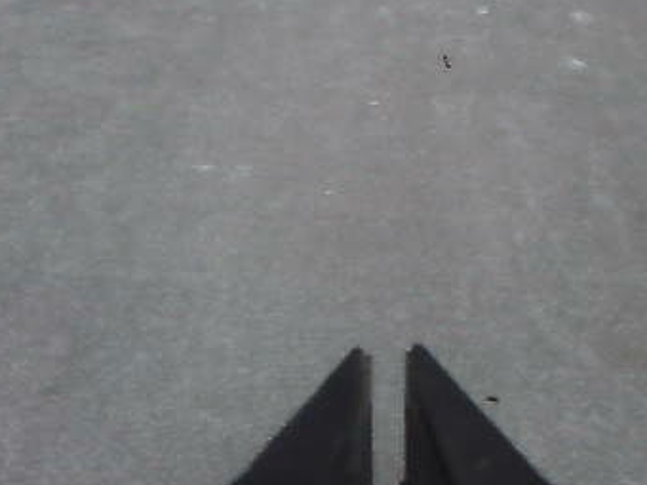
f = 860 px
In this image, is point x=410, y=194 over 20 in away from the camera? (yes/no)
no

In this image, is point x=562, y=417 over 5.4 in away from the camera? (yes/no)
yes

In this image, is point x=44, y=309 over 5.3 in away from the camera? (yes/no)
yes

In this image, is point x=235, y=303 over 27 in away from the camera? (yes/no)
no

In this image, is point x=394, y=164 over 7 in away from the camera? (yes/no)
yes

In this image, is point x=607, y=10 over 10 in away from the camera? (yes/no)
yes

